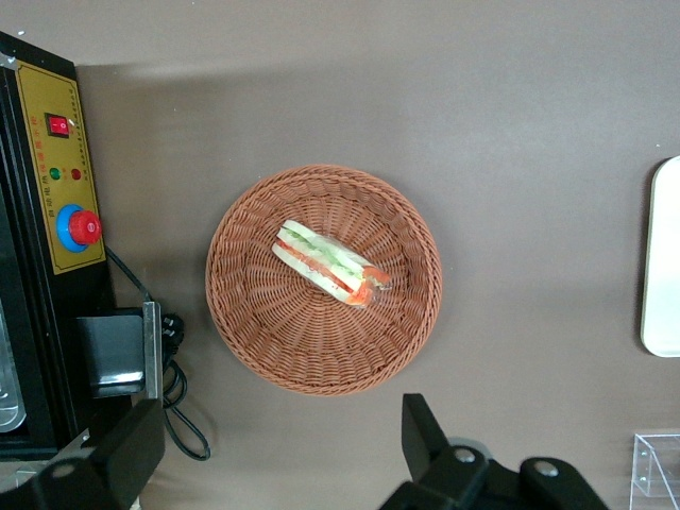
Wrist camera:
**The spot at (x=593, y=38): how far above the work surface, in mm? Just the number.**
0

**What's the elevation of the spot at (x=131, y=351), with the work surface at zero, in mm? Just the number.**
56

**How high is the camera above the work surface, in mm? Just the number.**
549

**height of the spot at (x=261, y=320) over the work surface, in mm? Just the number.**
15

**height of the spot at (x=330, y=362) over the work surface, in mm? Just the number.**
20

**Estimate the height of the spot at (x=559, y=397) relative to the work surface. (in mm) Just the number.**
0

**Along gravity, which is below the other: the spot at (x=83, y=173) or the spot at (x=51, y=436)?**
spot at (x=83, y=173)

